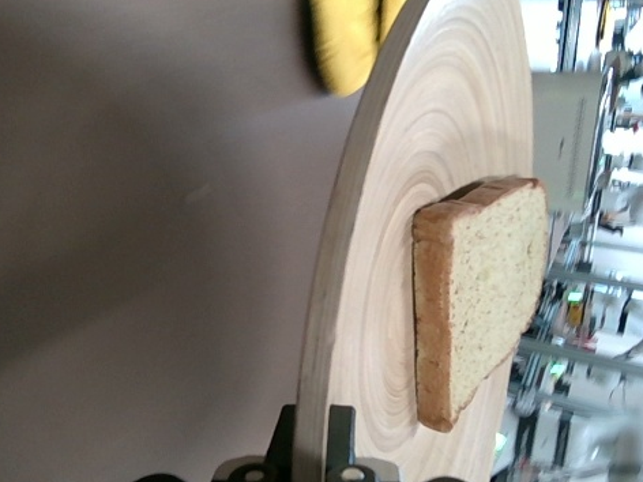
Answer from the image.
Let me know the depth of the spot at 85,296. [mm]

253mm

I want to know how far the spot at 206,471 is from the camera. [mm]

350mm

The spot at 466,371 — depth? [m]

0.258m

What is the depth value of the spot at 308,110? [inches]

15.8in

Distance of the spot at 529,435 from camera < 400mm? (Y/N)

N

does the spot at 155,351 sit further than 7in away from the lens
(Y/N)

Y

